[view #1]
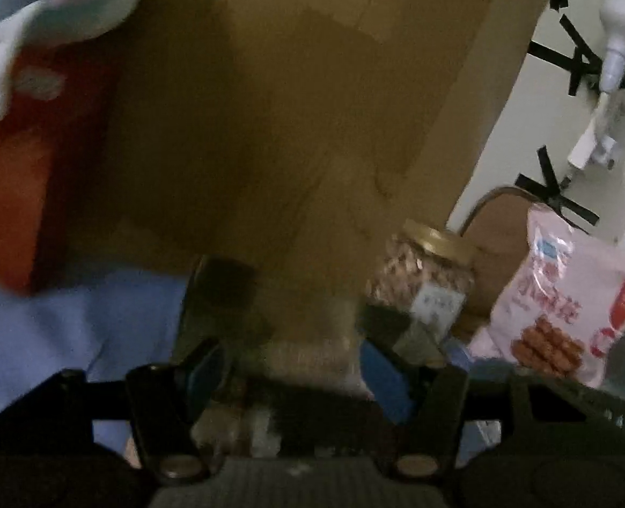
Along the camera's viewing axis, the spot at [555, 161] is 473 mm out.
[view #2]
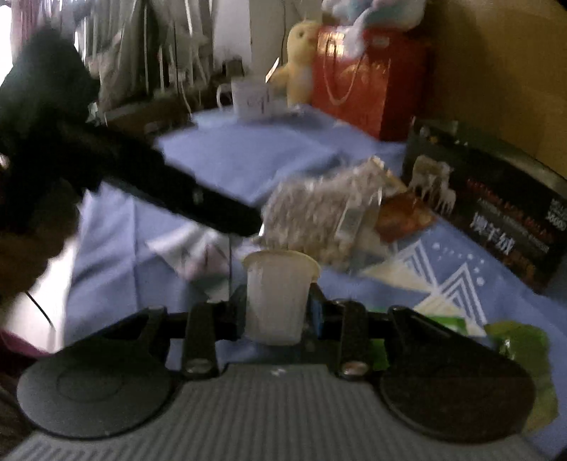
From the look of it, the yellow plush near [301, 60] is 498 mm from the camera.
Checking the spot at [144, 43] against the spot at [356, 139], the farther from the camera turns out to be the spot at [144, 43].
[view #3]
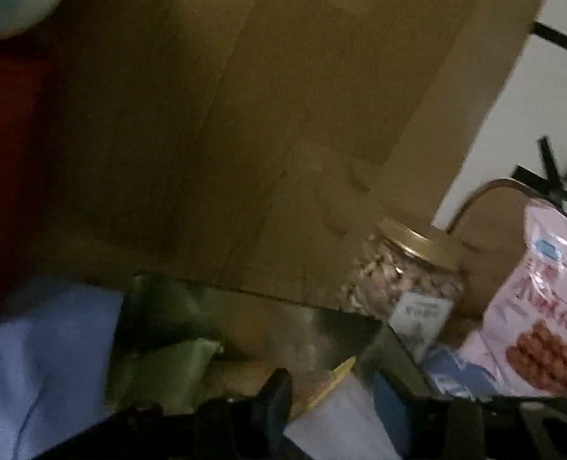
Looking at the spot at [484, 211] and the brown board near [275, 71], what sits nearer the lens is the brown board near [275, 71].
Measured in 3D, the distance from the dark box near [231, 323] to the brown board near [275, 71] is 208 mm.
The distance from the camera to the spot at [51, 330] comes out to 273 mm.
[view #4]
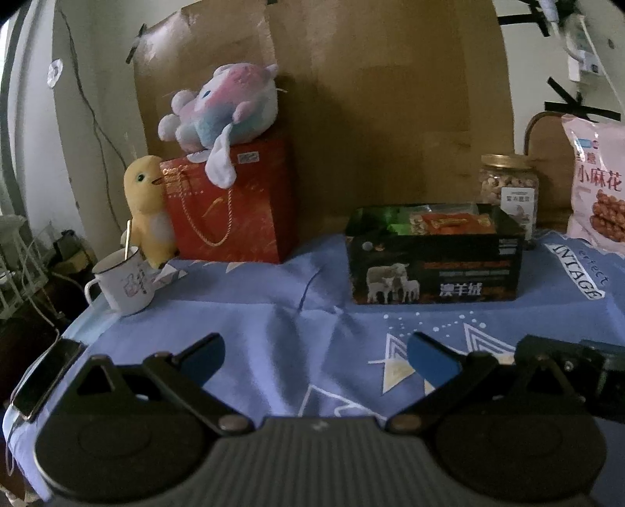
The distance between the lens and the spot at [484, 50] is 324 mm.
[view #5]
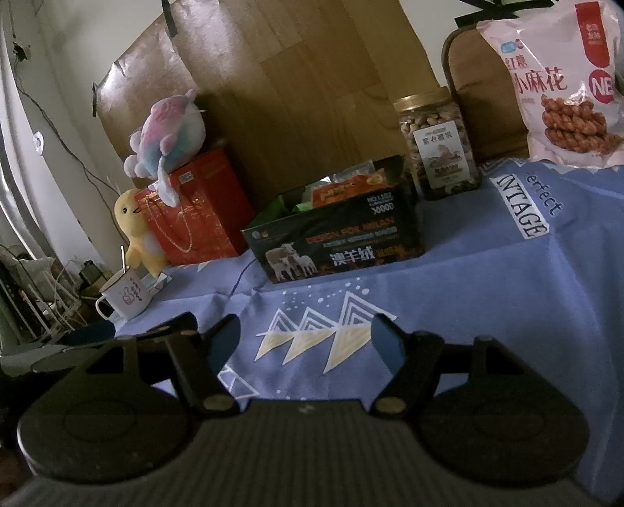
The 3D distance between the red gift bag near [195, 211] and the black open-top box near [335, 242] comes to 307 mm.
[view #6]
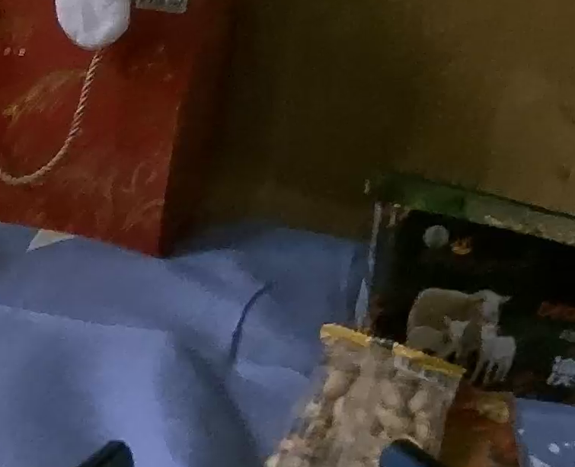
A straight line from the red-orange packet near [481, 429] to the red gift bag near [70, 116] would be 304 mm long.
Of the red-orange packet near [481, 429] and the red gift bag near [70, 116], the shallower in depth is the red-orange packet.
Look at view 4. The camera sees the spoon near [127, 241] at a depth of 406 mm.
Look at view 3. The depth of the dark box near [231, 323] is 291 mm.
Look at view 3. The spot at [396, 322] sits 353 mm from the camera.
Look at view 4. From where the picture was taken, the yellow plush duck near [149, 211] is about 460 mm away.
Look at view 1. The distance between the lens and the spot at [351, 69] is 361 mm.
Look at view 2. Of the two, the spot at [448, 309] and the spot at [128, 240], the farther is the spot at [128, 240].
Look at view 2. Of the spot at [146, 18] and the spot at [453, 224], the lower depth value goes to the spot at [453, 224].
